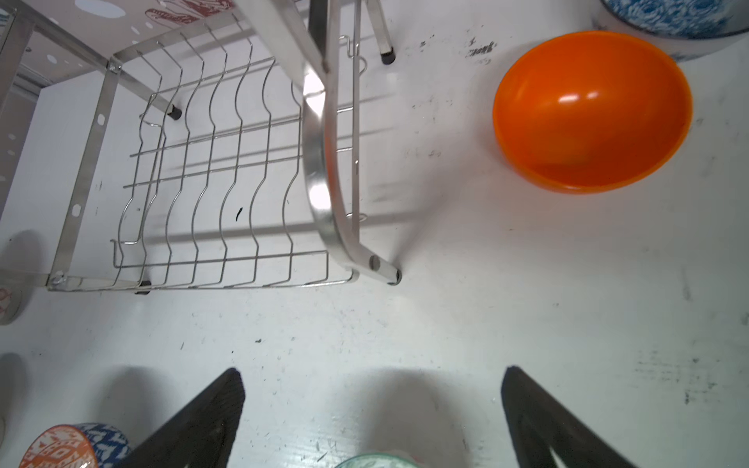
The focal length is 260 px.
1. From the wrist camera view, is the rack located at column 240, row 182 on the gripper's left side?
Yes
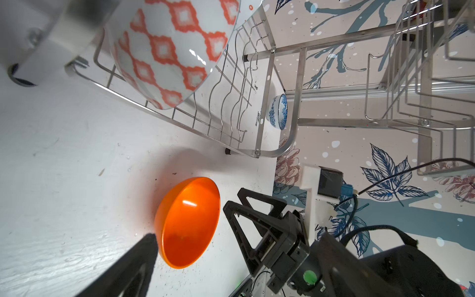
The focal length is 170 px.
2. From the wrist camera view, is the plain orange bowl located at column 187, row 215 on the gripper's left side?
Yes
